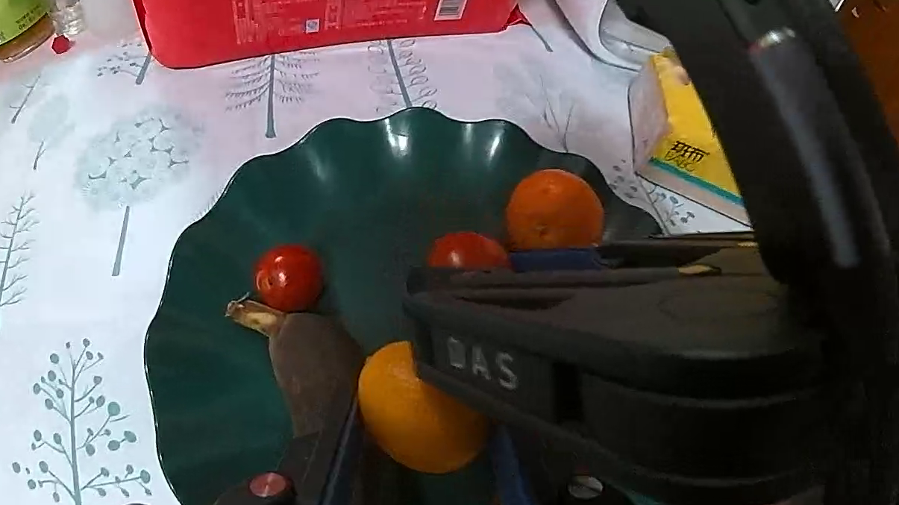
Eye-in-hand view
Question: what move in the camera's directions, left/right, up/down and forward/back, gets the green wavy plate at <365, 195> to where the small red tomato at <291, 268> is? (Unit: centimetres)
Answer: 2.4 centimetres to the left, 3.7 centimetres down and 4.3 centimetres back.

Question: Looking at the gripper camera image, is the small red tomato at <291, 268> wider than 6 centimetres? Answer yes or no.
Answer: No.

